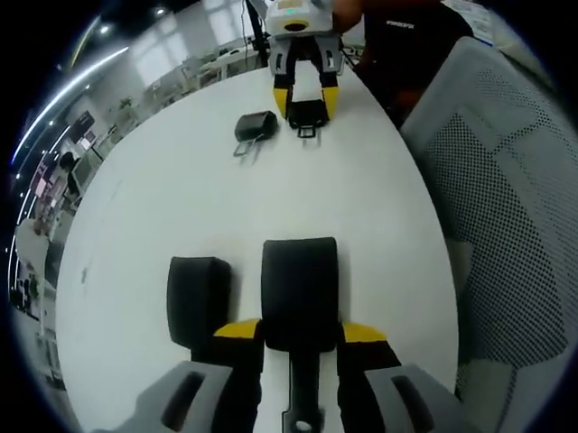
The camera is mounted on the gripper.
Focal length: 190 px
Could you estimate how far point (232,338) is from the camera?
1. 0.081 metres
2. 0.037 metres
1
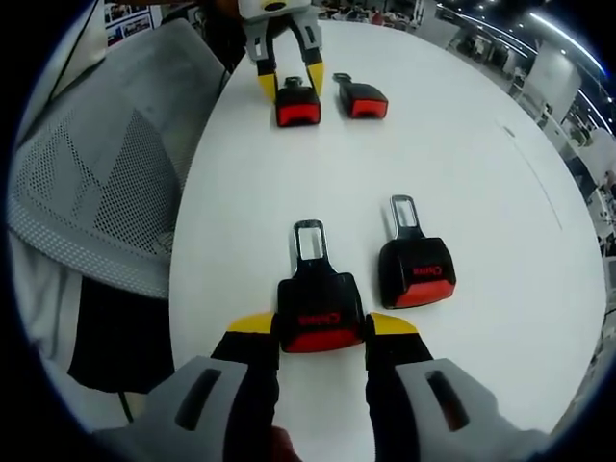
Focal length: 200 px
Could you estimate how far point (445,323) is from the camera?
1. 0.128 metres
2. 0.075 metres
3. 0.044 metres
1
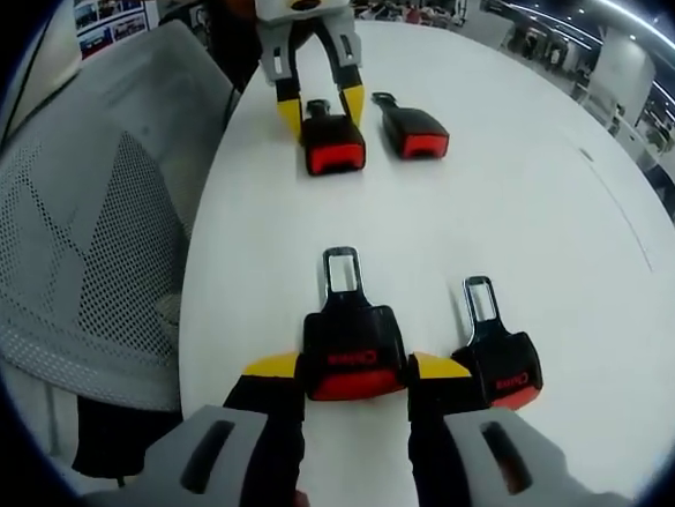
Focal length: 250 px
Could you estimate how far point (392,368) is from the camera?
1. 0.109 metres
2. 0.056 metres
1
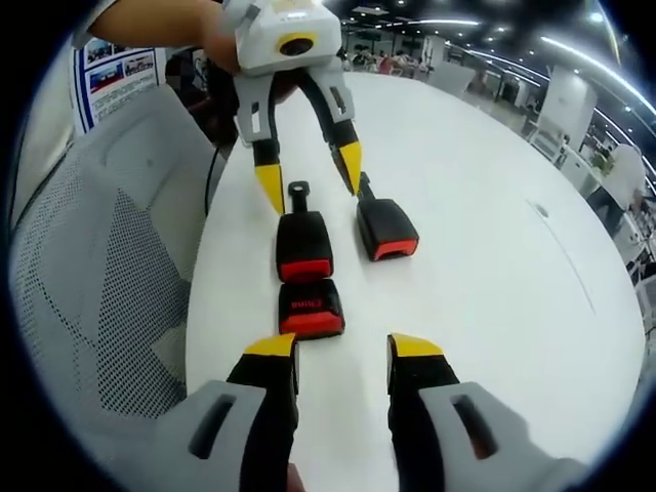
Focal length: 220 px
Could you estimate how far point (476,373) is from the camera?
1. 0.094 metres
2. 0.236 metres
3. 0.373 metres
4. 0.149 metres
4
